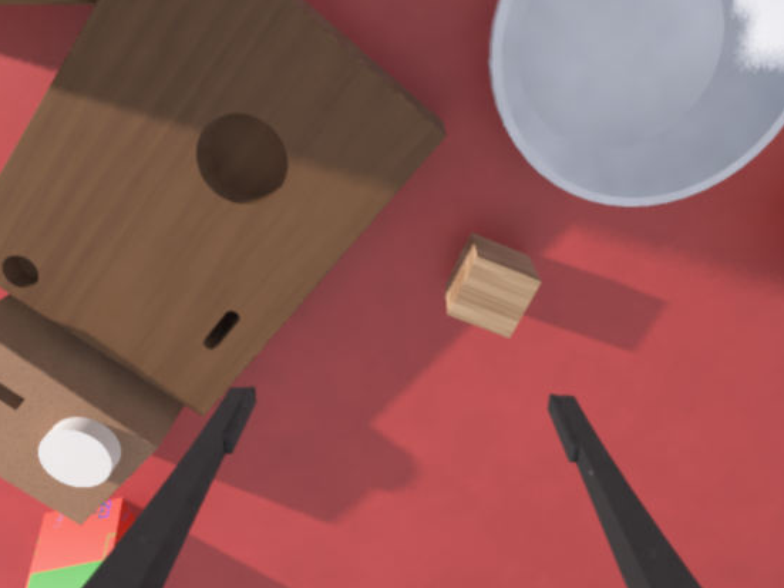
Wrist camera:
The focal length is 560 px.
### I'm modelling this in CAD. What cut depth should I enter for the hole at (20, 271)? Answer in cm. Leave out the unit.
1.1

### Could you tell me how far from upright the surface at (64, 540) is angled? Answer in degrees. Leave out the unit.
31

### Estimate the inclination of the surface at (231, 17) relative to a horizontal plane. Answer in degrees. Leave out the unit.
0

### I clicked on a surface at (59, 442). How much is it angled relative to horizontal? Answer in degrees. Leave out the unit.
0

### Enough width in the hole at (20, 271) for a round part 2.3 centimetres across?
no

